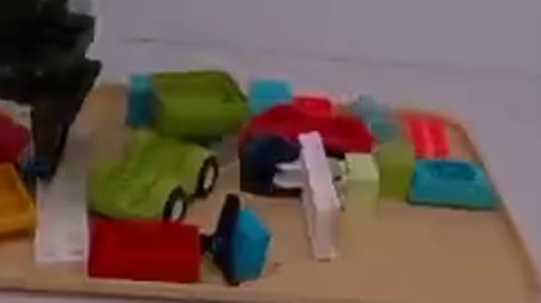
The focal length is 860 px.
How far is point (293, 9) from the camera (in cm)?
81.5
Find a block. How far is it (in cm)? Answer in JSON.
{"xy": [454, 184], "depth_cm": 60.8}
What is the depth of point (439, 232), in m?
0.58
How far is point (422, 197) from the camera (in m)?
0.61
